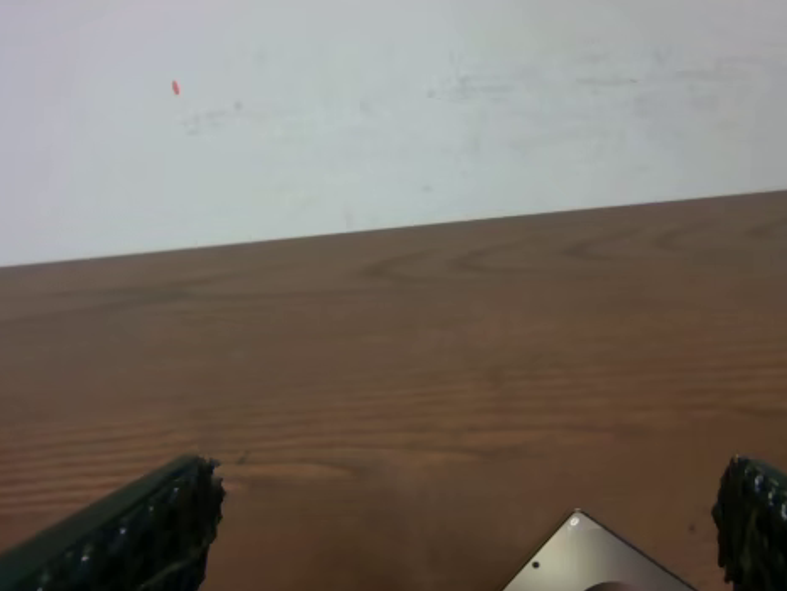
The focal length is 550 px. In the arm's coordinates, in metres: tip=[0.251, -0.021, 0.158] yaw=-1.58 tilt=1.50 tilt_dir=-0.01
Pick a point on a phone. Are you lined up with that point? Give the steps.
Phone: at (586, 564)
Going straight down, the gripper lands: below the picture
Gap right in the picture ≈ 0.045 m
Gap up in the picture ≈ 0.089 m
Picture right, in the arm's axes = (cos(yaw), sin(yaw)) = (cos(-1.58), sin(-1.58)) = (-0.009, -1.000)
Picture up, in the arm's axes = (-sin(yaw), cos(yaw)) = (1.000, -0.009)
Move = gap right × picture right + gap up × picture up = 0.045 × (-0.009, -1.000) + 0.089 × (1.000, -0.009) = (0.089, -0.046) m
Goal = tip + move = (0.251, -0.021) + (0.089, -0.046) = (0.340, -0.067) m
Distance to move = √(0.089² + (-0.046)²) = 0.100 m
Lined up (within 0.02 m)? 0.100 ≥ 0.02, so no
